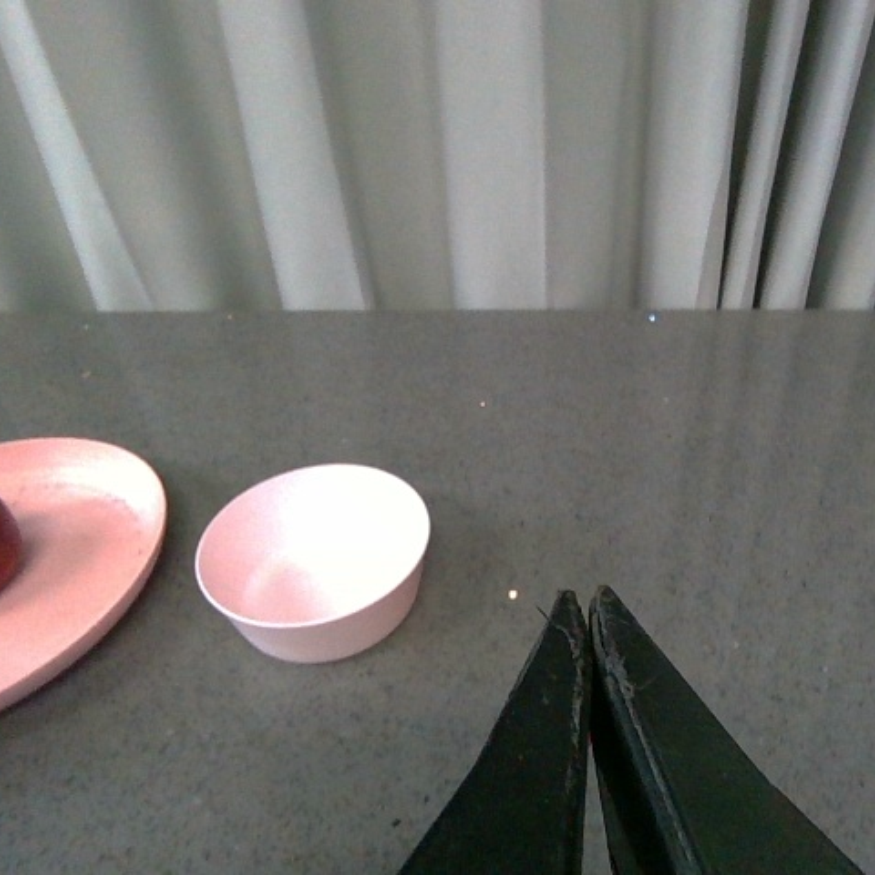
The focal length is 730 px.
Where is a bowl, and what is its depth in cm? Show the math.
Location: (310, 560)
Endpoints: (243, 635), (398, 480)
Apparent size = sqrt((398 - 243)^2 + (635 - 480)^2) = 219 px
Real size ≈ 12.0 cm
Depth = focal length * real size / apparent size = 730 * 12.0 / 219 = 40.0 cm
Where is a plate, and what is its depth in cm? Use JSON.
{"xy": [86, 502], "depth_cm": 47.0}
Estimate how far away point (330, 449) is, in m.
0.526
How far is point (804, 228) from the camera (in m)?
0.649
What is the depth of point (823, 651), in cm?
37.2
